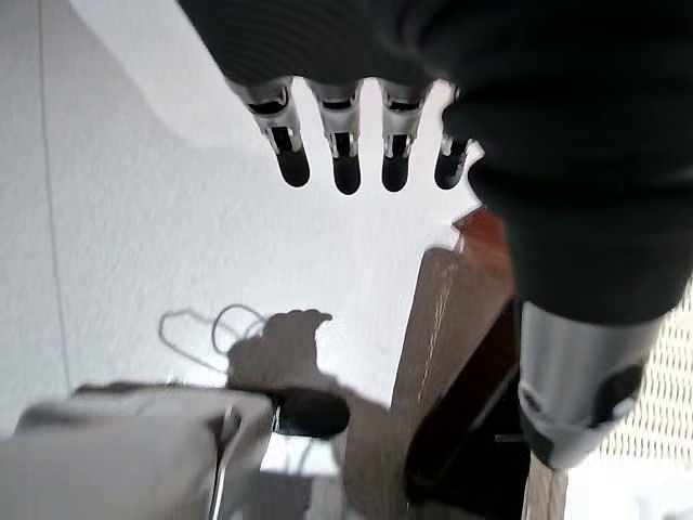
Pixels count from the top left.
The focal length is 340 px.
Question: Camera distance of pixel 588,335?
[A] 0.068 m
[B] 0.145 m
[C] 0.309 m
Answer: A

Question: Which of these two is further from the camera: pixel 51,283, pixel 92,124?
[A] pixel 51,283
[B] pixel 92,124
Answer: B

Question: I want to know how far pixel 92,124 is from pixel 537,270.
[A] 0.667 m
[B] 0.440 m
Answer: A

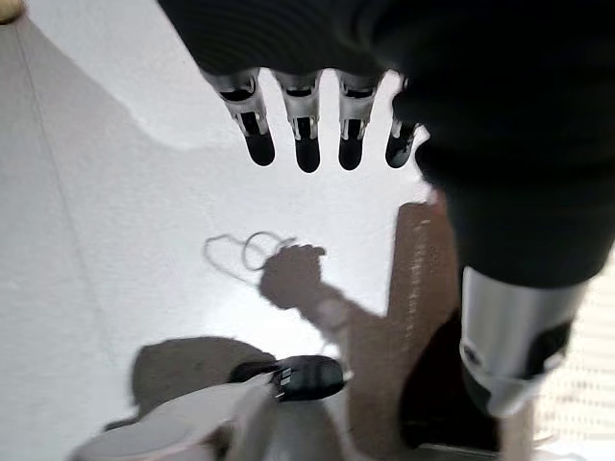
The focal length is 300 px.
Question: Camera distance of pixel 107,309?
[A] 0.474 m
[B] 0.722 m
Answer: A

Question: Which of these two is further from the camera: pixel 59,332, pixel 62,103?
[A] pixel 62,103
[B] pixel 59,332
Answer: A

Question: I want to know how far pixel 59,332 is from pixel 240,307.
[A] 1.092 m
[B] 0.270 m
[C] 0.542 m
Answer: B

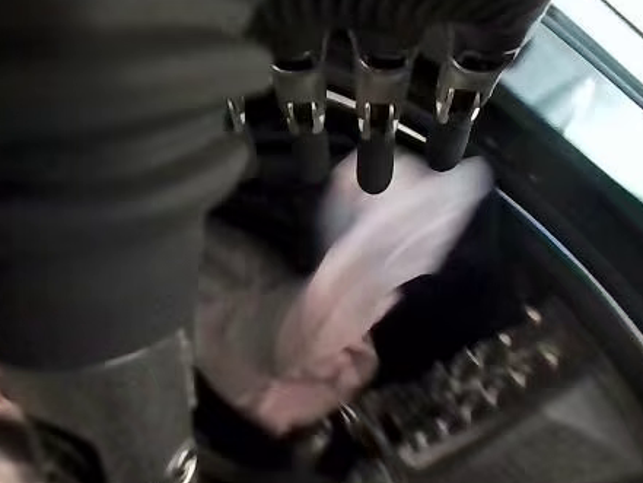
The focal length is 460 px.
Question: Camera distance of pixel 41,396?
[A] 0.207 m
[B] 0.117 m
[C] 0.066 m
[D] 0.037 m
Answer: C

Question: Which of these two is further from the camera: pixel 96,118, pixel 465,66?
[A] pixel 465,66
[B] pixel 96,118
Answer: A

Question: I want to know how far pixel 161,435 is from pixel 2,334.
[A] 0.030 m
[B] 0.062 m
Answer: A

